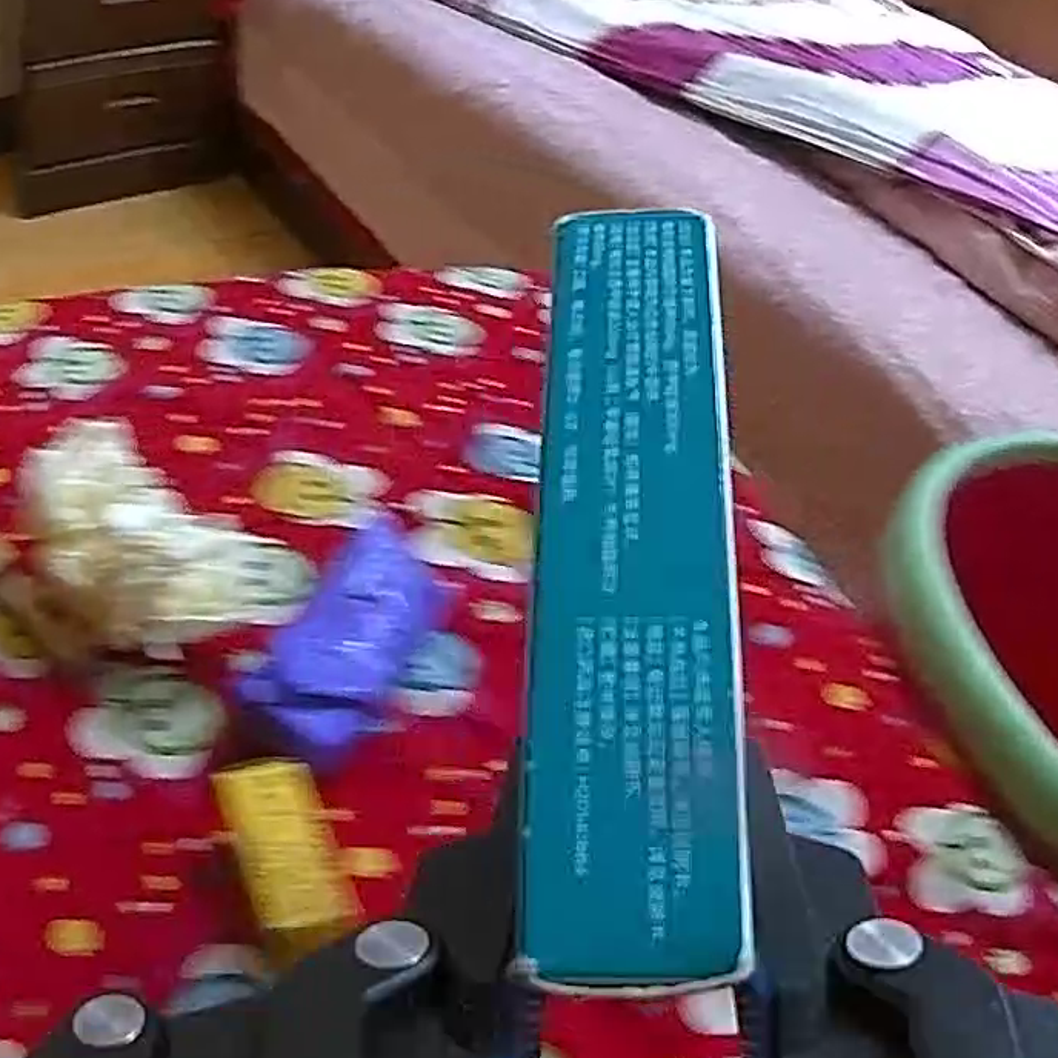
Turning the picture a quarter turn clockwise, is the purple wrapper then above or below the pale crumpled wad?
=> below
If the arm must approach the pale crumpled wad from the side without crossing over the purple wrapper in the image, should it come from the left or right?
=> left
